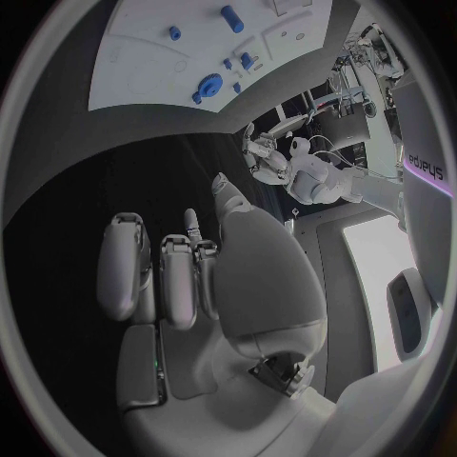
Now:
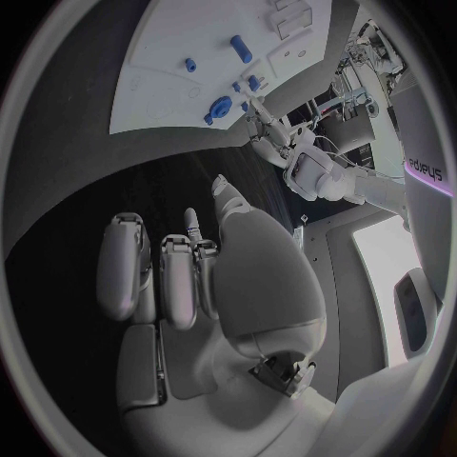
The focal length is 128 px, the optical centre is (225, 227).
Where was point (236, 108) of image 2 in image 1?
[227, 88]
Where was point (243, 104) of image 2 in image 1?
[235, 85]
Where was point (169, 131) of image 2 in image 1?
[154, 109]
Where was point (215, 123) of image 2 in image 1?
[204, 102]
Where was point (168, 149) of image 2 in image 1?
[154, 129]
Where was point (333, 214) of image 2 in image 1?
[325, 209]
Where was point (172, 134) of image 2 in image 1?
[158, 113]
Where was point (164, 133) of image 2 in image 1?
[148, 111]
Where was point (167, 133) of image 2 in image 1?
[151, 111]
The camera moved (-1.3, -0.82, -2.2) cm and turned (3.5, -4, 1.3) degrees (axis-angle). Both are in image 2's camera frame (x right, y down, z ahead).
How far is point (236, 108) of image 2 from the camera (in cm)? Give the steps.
Match in image 1: (227, 88)
Lens distortion: small
With the camera's turn undone = (227, 88) rotated by (-3.5, 4, -1.3) degrees = (233, 104)
Parallax in y = 104 - 108 = -4 px, too small to triangulate
Depth by eye ~ 32.0 cm
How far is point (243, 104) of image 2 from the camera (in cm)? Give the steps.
Match in image 1: (235, 85)
Lens distortion: too large to triangulate
Depth by eye ~ 30.8 cm
